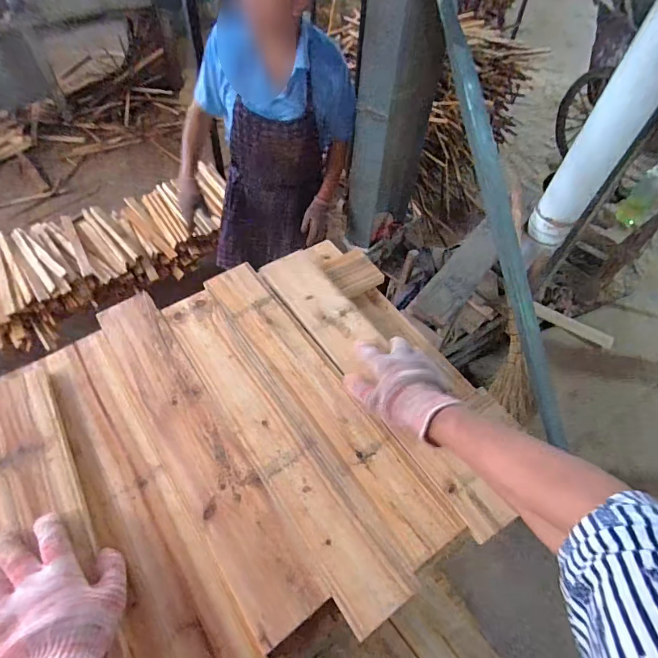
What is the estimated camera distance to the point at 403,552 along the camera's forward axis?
0.451 meters

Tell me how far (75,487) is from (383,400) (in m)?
0.377

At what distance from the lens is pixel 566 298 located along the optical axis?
243.3cm

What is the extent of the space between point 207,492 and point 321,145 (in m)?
1.276

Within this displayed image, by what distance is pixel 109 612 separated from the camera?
38.8cm

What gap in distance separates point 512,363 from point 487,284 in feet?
1.178

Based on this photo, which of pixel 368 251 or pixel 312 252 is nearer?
pixel 312 252

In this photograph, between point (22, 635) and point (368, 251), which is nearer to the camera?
point (22, 635)

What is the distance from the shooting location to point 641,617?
0.224m

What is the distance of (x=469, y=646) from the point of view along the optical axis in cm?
115.6

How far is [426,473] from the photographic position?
0.501 meters

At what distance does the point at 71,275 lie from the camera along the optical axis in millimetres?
2037

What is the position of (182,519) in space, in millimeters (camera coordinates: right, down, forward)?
(-167, 217, 471)

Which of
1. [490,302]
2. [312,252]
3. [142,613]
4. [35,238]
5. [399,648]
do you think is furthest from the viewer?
[35,238]

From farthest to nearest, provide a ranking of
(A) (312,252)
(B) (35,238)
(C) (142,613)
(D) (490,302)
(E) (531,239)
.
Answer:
(B) (35,238)
(D) (490,302)
(E) (531,239)
(A) (312,252)
(C) (142,613)

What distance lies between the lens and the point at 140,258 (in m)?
2.184

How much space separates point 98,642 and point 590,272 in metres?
2.605

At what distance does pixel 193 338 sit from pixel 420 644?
43.84 inches

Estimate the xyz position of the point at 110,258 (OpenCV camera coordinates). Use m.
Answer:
(-1.141, -0.367, 2.160)

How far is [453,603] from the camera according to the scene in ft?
3.993

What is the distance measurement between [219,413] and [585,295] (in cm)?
246.9

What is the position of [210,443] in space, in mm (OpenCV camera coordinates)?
(-151, 146, 526)

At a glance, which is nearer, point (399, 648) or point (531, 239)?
point (399, 648)
